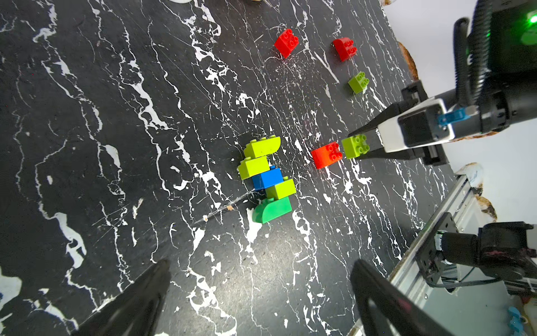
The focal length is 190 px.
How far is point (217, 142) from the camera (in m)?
0.257
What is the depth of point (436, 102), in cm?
18.6
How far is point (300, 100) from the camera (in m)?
0.338
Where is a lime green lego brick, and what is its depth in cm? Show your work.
Pixel: (263, 147)
Endpoints: (244, 151), (280, 142)
Size in the image = sqrt((280 - 244)^2 + (151 - 142)^2) = 37 px
Physical size ≈ 5.2 cm
Distance = focal length * physical size / size in the image = 190 * 5.2 / 37 = 26.7 cm
